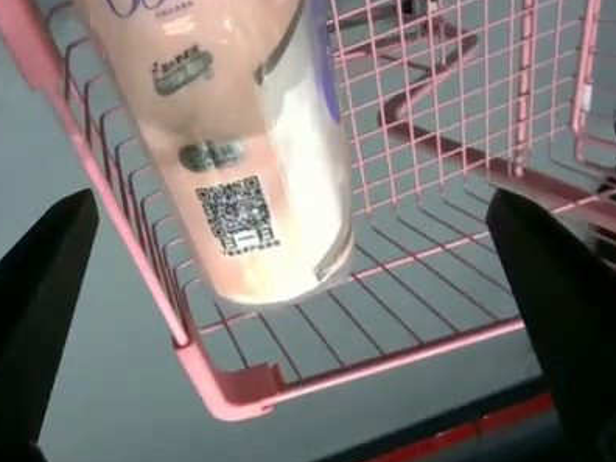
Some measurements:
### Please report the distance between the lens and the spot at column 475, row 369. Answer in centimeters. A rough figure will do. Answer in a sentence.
The spot at column 475, row 369 has a depth from the camera of 182 centimeters.

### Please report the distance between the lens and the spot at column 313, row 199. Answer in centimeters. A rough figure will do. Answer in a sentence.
The distance between the lens and the spot at column 313, row 199 is 22 centimeters.

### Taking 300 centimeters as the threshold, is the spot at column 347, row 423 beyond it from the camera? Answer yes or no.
No

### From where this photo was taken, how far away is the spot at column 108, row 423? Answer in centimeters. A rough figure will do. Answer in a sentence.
The distance between the lens and the spot at column 108, row 423 is 135 centimeters.

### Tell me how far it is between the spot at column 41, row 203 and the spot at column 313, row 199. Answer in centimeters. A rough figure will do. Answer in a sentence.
The real-world distance between the spot at column 41, row 203 and the spot at column 313, row 199 is approximately 93 centimeters.

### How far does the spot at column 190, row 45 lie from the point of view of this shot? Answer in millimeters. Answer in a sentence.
From the viewpoint of this photo, the spot at column 190, row 45 is 170 millimeters away.

